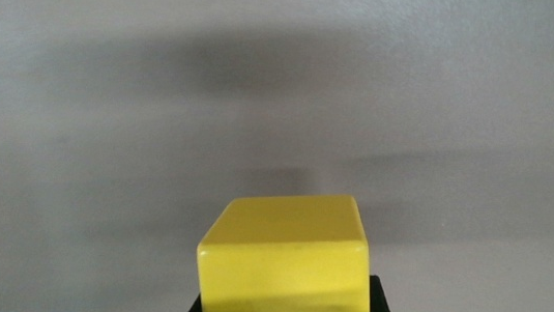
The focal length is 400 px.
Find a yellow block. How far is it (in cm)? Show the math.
Pixel: (284, 260)
Edges: (200, 297), (367, 294)
Apparent size = √((367 - 200)² + (297 - 294)²) = 167 px
Real size ≈ 4.9 cm
Depth = focal length × real size / apparent size = 400 × 4.9 / 167 = 11.7 cm
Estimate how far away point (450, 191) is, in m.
0.204
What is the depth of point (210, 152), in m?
0.201
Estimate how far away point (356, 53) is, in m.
0.186
